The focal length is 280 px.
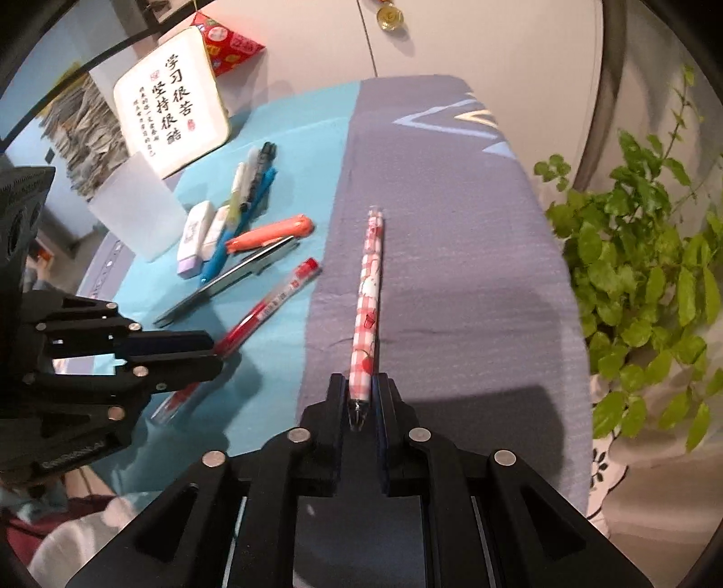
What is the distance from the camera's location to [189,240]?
0.650 ft

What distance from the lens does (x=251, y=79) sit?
1.565 ft

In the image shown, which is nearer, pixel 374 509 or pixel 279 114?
pixel 374 509

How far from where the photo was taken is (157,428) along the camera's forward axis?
0.454 ft

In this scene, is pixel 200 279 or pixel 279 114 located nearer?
pixel 200 279

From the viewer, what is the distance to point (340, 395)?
103mm

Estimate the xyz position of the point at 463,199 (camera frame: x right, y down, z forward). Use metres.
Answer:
(0.073, -0.076, 0.173)

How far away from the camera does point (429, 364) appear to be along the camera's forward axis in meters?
0.127

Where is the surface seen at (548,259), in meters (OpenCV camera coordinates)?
(0.114, -0.030, 0.138)

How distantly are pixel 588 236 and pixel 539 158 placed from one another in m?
0.487

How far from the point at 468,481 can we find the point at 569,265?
47.4cm

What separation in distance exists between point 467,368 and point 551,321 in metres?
0.055

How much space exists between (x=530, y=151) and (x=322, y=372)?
29.60 inches

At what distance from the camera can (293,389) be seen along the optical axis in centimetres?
13.6

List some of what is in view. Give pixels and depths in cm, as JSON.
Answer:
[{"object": "pink checked pen", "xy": [368, 290], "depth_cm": 14.4}, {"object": "cloth", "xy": [452, 226], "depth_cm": 16.4}, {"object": "frosted cup", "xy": [136, 208], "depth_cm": 18.0}]

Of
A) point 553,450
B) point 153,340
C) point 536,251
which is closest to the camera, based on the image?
point 553,450

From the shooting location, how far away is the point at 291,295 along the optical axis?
164 mm

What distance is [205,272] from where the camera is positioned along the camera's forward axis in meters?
0.183
